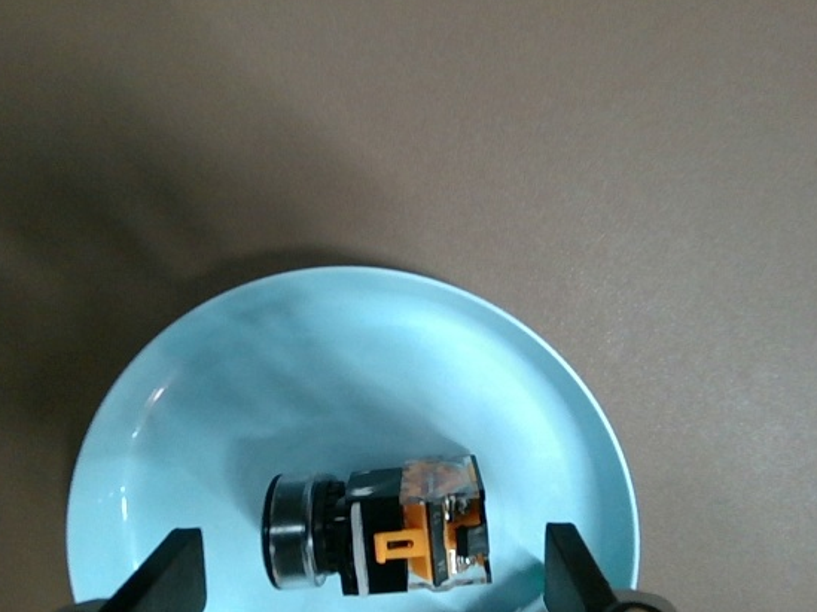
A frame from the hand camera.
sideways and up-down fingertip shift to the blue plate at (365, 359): Left: 0.6 centimeters, up: 4.7 centimeters
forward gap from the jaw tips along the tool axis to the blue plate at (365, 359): 3.2 centimeters
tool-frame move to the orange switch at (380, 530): Right: 0.0 centimeters, up: 0.0 centimeters, forward: 0.5 centimeters
